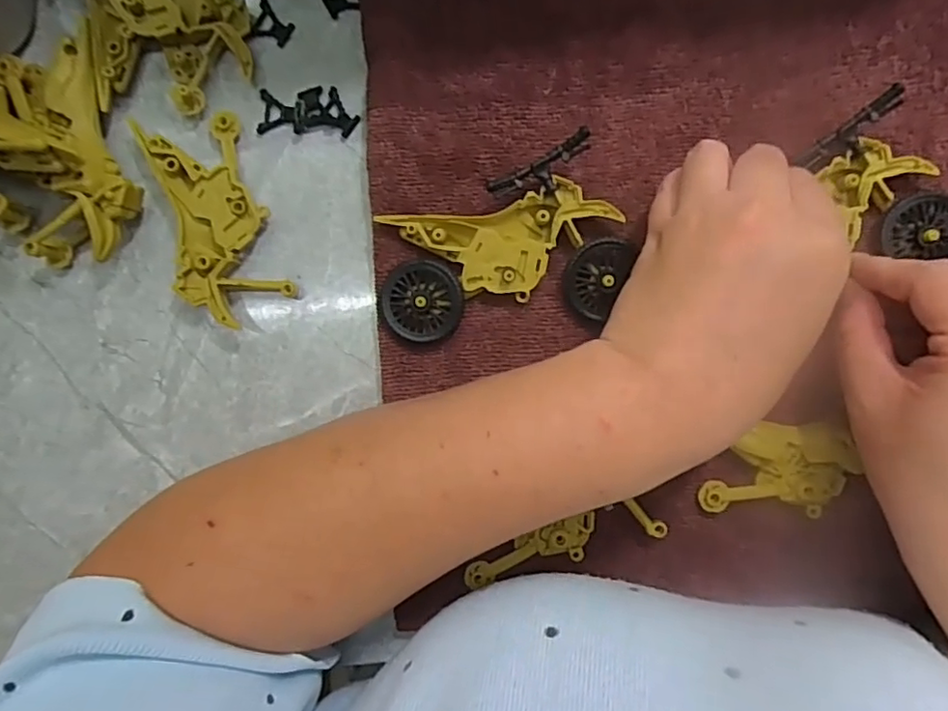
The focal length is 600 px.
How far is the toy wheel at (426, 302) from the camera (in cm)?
27.5
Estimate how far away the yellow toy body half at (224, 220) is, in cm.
28.2
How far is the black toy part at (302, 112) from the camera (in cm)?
28.6
